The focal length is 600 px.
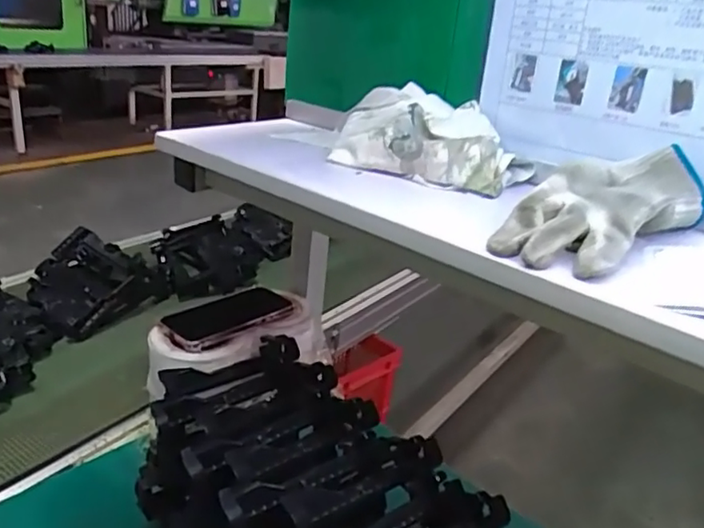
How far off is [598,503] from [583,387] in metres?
0.419

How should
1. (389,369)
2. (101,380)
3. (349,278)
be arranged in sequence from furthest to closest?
(389,369), (349,278), (101,380)

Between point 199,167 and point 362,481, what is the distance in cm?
34.5

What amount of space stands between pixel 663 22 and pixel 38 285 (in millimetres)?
978

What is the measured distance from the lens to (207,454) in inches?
20.93

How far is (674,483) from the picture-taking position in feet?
6.583

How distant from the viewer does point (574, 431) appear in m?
2.236

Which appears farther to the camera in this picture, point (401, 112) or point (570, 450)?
point (570, 450)

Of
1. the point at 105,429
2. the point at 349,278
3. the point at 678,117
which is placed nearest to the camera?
the point at 678,117

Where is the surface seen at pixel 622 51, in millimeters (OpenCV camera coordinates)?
(223, -175, 496)

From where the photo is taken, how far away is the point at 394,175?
0.548 meters

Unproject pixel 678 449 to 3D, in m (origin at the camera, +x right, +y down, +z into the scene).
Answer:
(1.115, 0.632, 2.061)

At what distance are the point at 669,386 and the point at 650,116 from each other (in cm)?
194.9

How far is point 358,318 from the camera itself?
3.735ft

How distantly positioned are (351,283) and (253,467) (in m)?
0.754

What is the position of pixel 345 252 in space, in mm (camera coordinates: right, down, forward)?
(-15, -25, 1277)

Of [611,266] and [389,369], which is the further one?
[389,369]

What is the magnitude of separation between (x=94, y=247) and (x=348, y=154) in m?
0.661

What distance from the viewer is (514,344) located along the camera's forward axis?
2.168m

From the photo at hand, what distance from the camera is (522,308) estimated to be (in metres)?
0.408

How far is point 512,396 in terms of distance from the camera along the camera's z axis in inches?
93.47

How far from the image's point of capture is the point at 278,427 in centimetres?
59.9

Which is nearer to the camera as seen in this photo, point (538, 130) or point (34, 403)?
point (538, 130)
